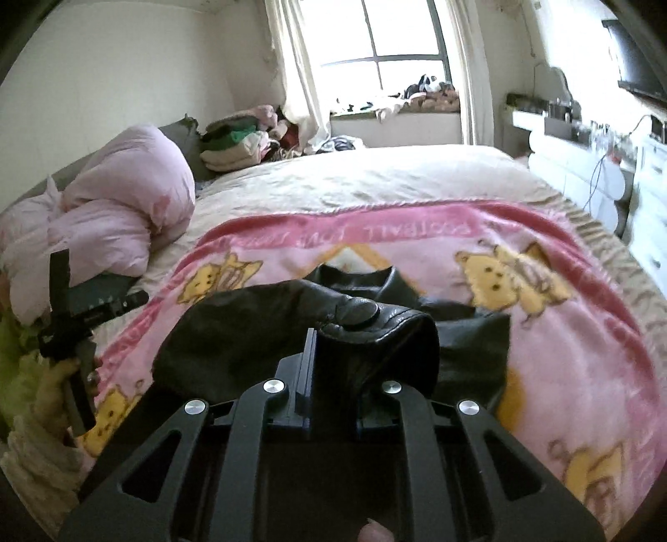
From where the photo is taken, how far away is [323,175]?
109.4 cm

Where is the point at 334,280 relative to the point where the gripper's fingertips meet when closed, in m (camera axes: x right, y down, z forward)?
(0.003, -0.025, 0.284)

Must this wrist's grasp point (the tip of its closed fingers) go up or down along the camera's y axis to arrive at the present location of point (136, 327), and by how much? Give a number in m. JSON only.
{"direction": "down", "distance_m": 0.081}

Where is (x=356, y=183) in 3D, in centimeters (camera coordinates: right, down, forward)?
(9.3, -33.4, 90.1)

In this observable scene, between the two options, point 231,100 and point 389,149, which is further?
point 231,100

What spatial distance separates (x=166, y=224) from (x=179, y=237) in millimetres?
115

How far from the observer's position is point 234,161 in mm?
1761

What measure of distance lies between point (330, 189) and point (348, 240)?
1.401ft

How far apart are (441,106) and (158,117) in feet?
8.71

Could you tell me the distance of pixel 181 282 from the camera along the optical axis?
1.779ft

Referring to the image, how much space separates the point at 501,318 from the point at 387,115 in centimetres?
259.9

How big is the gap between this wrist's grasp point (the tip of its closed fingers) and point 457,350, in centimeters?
15.8

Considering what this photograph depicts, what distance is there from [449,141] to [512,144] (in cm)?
70.9

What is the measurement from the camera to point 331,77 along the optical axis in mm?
2405

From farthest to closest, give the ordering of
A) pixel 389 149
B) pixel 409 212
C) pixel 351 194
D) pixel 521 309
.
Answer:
pixel 389 149 → pixel 351 194 → pixel 409 212 → pixel 521 309

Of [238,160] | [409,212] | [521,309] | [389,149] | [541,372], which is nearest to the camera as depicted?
[541,372]

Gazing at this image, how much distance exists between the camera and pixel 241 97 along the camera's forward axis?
2270mm

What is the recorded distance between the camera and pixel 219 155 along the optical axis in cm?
173.3

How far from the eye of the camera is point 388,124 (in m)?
2.27

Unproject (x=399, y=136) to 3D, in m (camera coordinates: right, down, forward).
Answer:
(0.709, -1.419, 2.311)

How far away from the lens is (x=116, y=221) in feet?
1.77

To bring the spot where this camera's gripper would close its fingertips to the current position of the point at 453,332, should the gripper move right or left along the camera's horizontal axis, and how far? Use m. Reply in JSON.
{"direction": "right", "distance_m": 0.123}

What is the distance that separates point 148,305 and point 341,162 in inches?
43.72

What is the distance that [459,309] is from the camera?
0.30 meters

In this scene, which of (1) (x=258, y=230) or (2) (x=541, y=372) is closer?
(2) (x=541, y=372)

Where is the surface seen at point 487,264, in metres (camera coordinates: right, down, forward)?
(0.269, -0.017, 0.381)

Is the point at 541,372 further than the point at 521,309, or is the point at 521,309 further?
the point at 521,309
